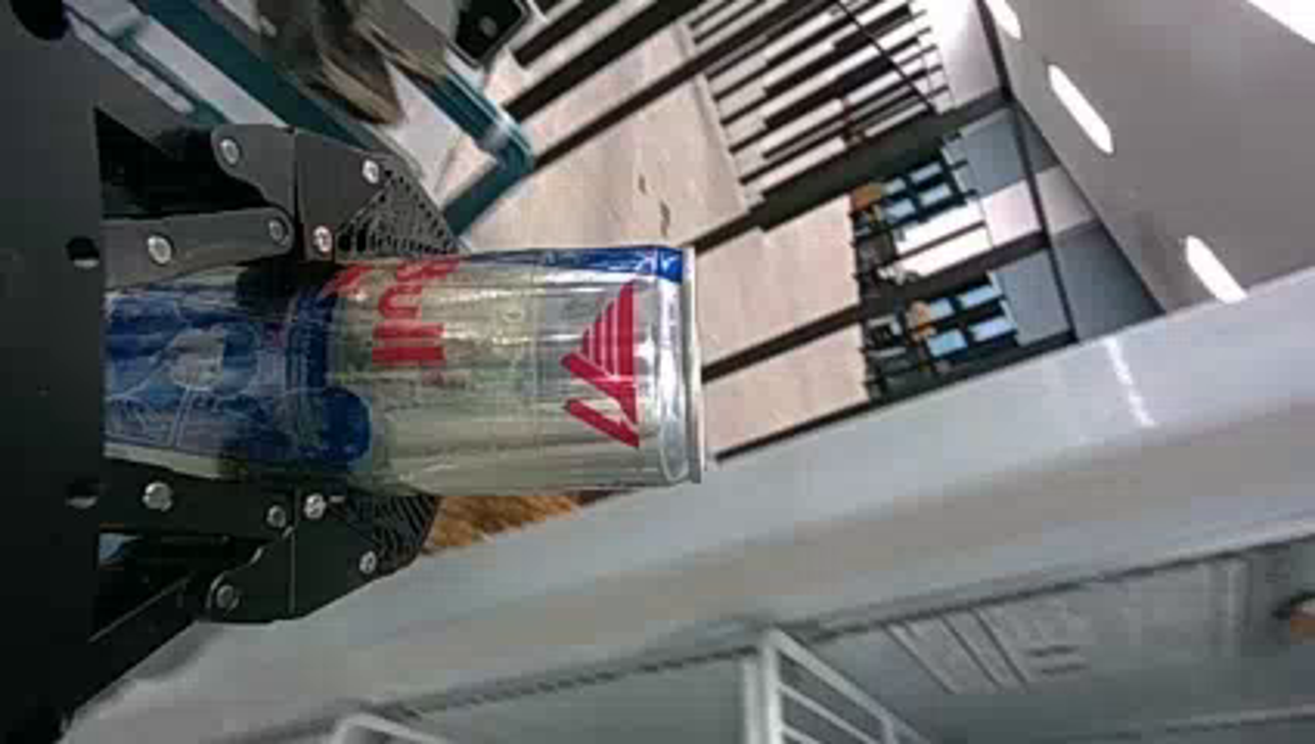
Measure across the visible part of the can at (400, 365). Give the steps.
True size: about 4.7 cm
Edges: (395, 261), (407, 490)
Apparent size = sqrt((407 - 395)^2 + (490 - 261)^2) = 229 px
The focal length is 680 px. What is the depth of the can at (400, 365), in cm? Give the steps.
Distance from the camera = focal length * true size / apparent size = 680 * 4.7 / 229 = 14.0 cm
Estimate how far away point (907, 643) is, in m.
0.326
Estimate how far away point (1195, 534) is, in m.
0.241
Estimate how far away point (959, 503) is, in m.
0.229
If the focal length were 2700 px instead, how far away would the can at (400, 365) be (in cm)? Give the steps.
Distance from the camera = focal length * true size / apparent size = 2700 * 4.7 / 229 = 55.4 cm
